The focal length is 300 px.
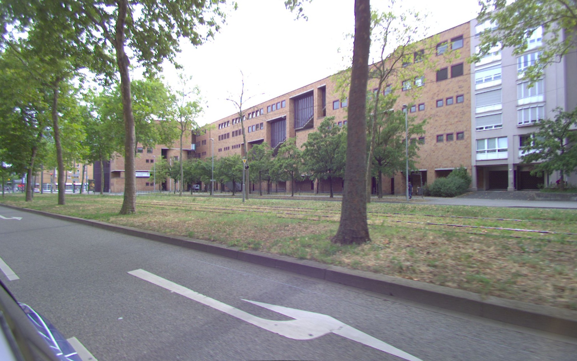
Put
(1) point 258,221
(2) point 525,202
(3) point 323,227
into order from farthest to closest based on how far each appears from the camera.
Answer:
1. (2) point 525,202
2. (1) point 258,221
3. (3) point 323,227

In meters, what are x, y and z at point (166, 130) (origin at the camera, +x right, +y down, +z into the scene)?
(-13.75, -5.53, 34.92)

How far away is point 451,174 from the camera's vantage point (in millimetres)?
35226

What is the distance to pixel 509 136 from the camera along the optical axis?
32.6 meters

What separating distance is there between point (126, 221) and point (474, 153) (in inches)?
1475

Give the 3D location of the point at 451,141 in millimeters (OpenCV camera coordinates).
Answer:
(20789, -4543, 37137)

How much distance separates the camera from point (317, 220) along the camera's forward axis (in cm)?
1164

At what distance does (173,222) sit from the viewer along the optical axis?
1080 centimetres

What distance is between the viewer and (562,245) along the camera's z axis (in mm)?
5618

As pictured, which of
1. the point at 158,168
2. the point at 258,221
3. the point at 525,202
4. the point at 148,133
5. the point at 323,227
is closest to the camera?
the point at 323,227

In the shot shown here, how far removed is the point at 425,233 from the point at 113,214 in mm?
13130

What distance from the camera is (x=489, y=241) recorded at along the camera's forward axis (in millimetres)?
6237

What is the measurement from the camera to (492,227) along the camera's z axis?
9246 mm

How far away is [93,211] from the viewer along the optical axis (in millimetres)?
16065

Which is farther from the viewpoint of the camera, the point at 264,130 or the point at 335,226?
the point at 264,130

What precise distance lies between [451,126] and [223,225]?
36569mm

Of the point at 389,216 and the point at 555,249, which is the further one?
the point at 389,216

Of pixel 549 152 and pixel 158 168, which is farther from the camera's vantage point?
pixel 158 168

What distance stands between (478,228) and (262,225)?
648 cm

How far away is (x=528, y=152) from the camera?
1107 inches

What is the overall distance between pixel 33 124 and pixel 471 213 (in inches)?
1262

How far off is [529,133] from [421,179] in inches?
674

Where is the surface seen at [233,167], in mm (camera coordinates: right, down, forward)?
(-7790, -1841, 46712)
